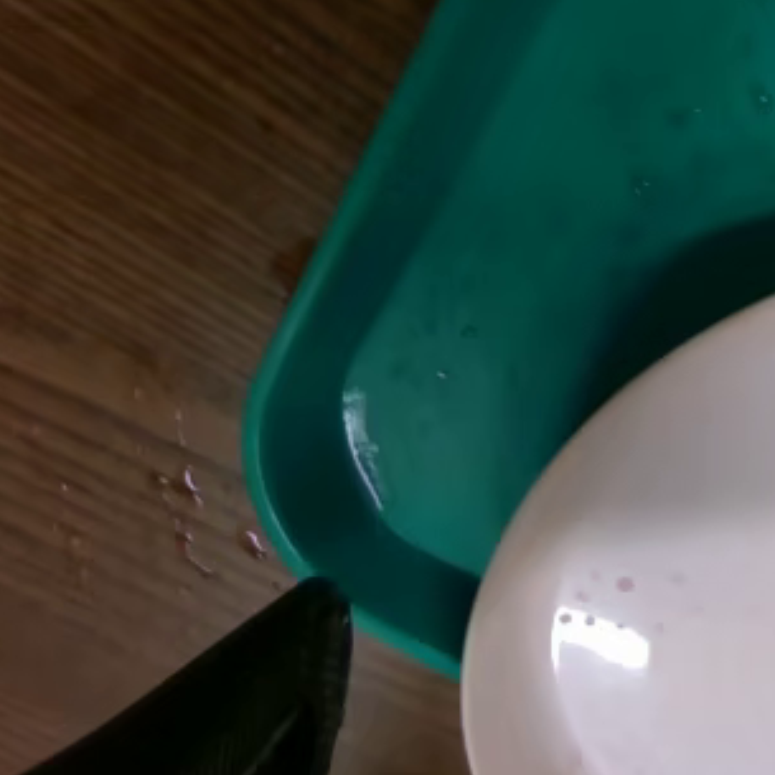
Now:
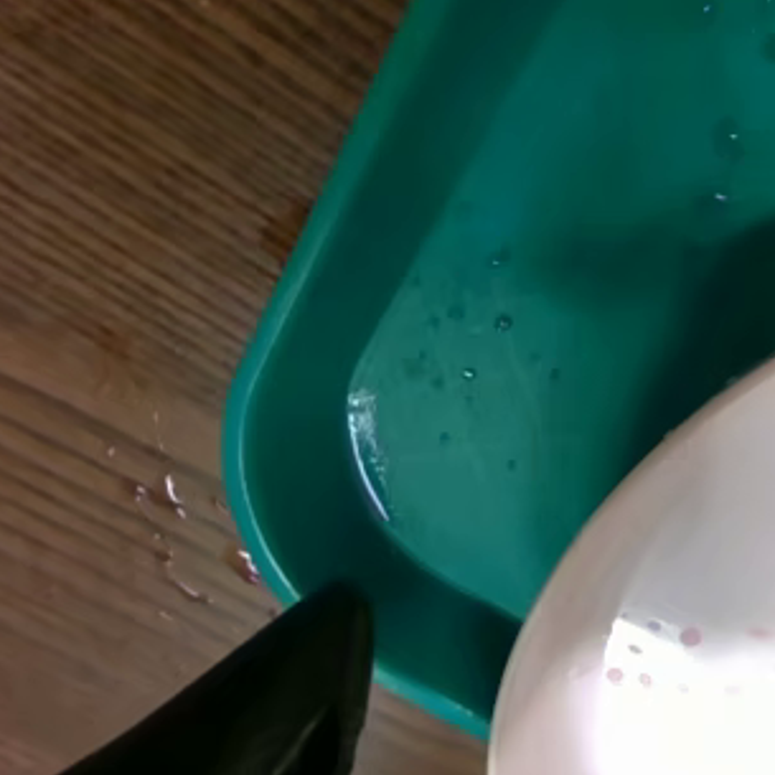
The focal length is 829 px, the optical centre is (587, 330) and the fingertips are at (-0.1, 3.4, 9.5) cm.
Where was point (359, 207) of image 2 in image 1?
[355, 240]
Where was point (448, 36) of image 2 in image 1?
[421, 112]
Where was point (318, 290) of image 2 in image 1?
[320, 309]
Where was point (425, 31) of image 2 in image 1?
[411, 102]
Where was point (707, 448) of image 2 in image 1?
[628, 420]
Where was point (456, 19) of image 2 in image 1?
[427, 99]
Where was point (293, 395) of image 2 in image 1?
[299, 396]
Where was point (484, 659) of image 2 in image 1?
[452, 610]
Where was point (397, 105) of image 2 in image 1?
[387, 158]
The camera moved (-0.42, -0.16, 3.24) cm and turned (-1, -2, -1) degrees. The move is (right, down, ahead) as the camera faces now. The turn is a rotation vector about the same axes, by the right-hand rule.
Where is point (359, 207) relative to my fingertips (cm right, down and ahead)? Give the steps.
Same point in image 1: (355, 240)
Lens distortion: small
With the camera's turn undone = (355, 240) rotated by (1, 2, 1) degrees = (387, 222)
Shift in x = 387 − 359 = 28 px
Pixels from centre = 387 − 587 = -200 px
Depth = (focal length × move right − pixels from centre × move ahead) / shift = (829 × (-0.42) − (-200) × 3.24) / 28 = (-348.18 − (-648)) / 28 = 299.82 / 28 = 10.7 cm
Right of the camera = (x − centre x) × depth / focal length = (359 − 587) × 10.7 / 829 = -2.9 cm
Down from the camera = (y − centre y) × depth / focal length = (207 − 330) × 10.7 / 829 = -1.6 cm
From the fingertips = (right, down, depth) − fingertips = (-2.9, -1.6, 10.7) − (-0.1, 3.4, 9.5) = (-2.8, -5.0, 1.2) cm
If I closed now, would that point be between the fingertips? no
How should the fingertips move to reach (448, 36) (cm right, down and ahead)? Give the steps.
Same point in image 1: (421, 112)
Lens distortion: small
With the camera's turn undone = (421, 112) rotated by (1, 2, 1) degrees = (454, 95)
Shift in y = 95 − 36 = 59 px
Pixels from centre = 95 − 330 = -235 px
Depth = (focal length × move down − pixels from centre × move ahead) / shift = (829 × (-0.16) − (-235) × 3.24) / 59 = (-132.64 − (-761.4)) / 59 = 628.76 / 59 = 10.7 cm
Right of the camera = (x − centre x) × depth / focal length = (448 − 587) × 10.7 / 829 = -1.8 cm
Down from the camera = (y − centre y) × depth / focal length = (36 − 330) × 10.7 / 829 = -3.8 cm
From the fingertips = (right, down, depth) − fingertips = (-1.8, -3.8, 10.7) − (-0.1, 3.4, 9.5) = (-1.7, -7.2, 1.2) cm
If I closed now, would that point be between the fingertips? no
